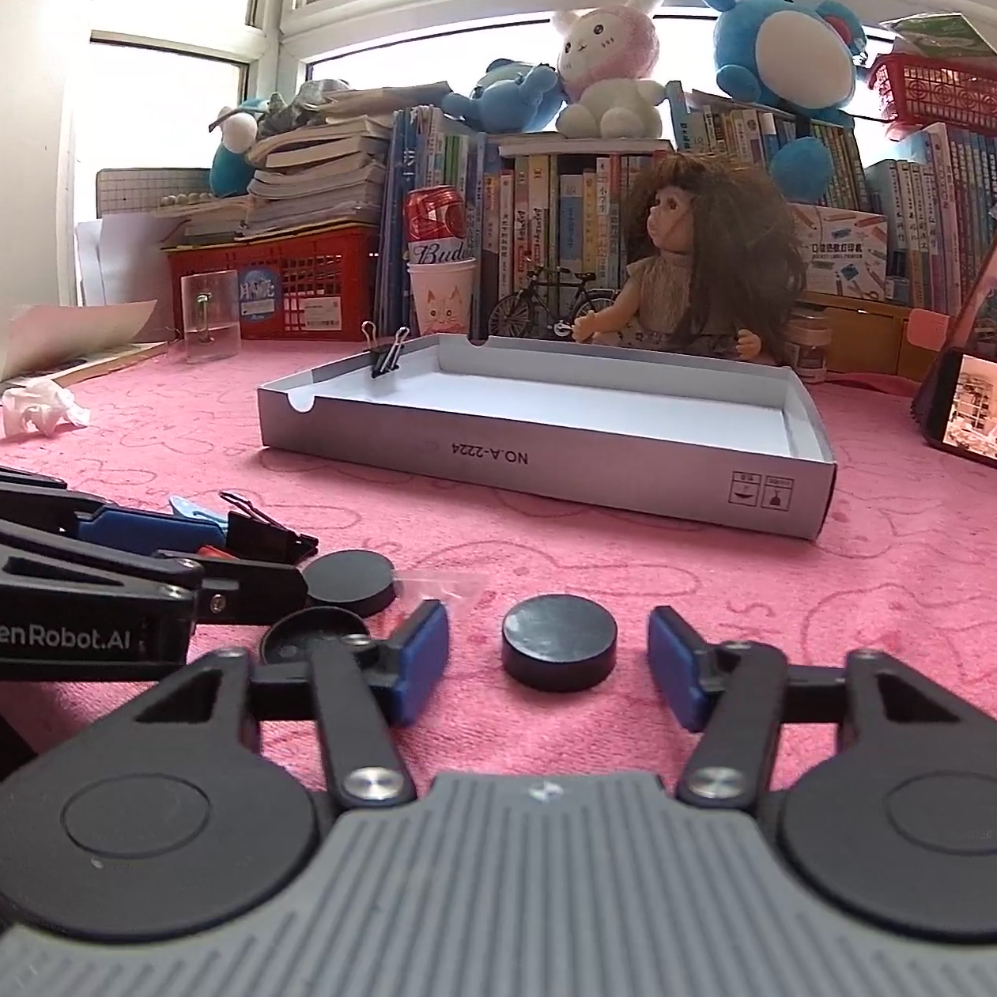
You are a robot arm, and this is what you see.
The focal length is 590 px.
**Switching sharp focus from the black round cap at column 288, row 641 to the binder clip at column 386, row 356, should the focus distance move nearer or farther?**
Farther

**Which way would a fan aimed from the binder clip at the black round disc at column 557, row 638 push the air, left or right as seen by the camera?**
Right

**A mislabeled point sits on the black round cap at column 288, row 641 although it was supposed to mark the black round disc. Is the mistake an offset to the left or right?**
Left

**If depth keying removed only the more distant of the binder clip and the black round cap at column 288, row 641, would the black round cap at column 288, row 641 stay in the picture?**
Yes

